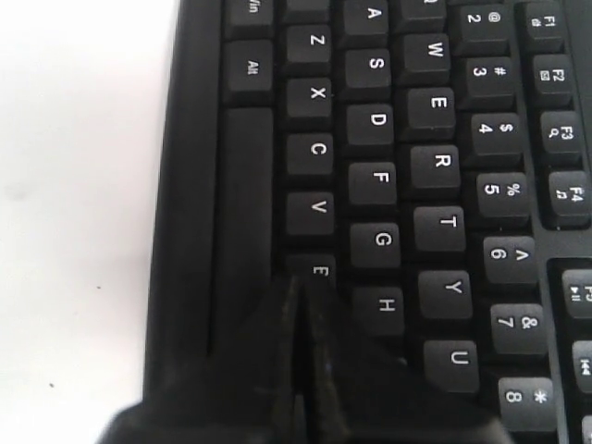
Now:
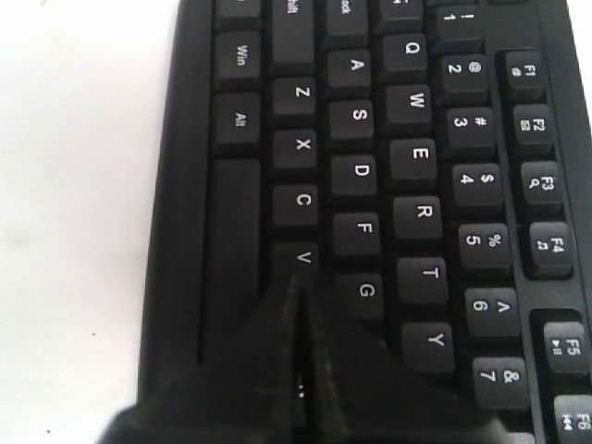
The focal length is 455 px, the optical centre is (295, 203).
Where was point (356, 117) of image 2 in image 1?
[373, 65]
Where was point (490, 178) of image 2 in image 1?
[509, 127]
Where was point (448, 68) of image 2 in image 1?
[466, 18]
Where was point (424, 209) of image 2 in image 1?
[442, 159]
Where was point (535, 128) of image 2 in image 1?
[554, 78]
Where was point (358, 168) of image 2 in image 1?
[375, 118]
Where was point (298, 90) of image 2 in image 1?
[312, 38]
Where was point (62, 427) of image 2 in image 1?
[67, 381]
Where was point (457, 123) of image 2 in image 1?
[476, 73]
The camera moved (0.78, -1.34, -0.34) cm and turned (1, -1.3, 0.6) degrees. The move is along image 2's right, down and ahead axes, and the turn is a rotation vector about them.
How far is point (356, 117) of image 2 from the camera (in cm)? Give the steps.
Match in image 1: (373, 65)
Lens distortion: small
Without the rotation = (373, 65) rotated by (-1, 1.3, -0.6) degrees = (382, 72)
Parallax in y = 72 - 117 = -45 px
Pixels from centre = 72 - 203 = -131 px
Depth = (focal length × move down - pixels from centre × move ahead) / parallax = (455 × (-1.34) - (-131) × (-0.34)) / (-45) = (-609.7 - 44.54) / (-45) = -654.24 / (-45) = 14.5 cm
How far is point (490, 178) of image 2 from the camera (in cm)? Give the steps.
Match in image 1: (509, 127)
Lens distortion: small
Without the rotation = (509, 127) rotated by (-1, 1.3, -0.6) degrees = (520, 132)
Parallax in y = 132 - 178 = -46 px
Pixels from centre = 132 - 203 = -71 px
Depth = (focal length × move down - pixels from centre × move ahead) / parallax = (455 × (-1.34) - (-71) × (-0.34)) / (-46) = (-609.7 - 24.14) / (-46) = -633.84 / (-46) = 13.8 cm
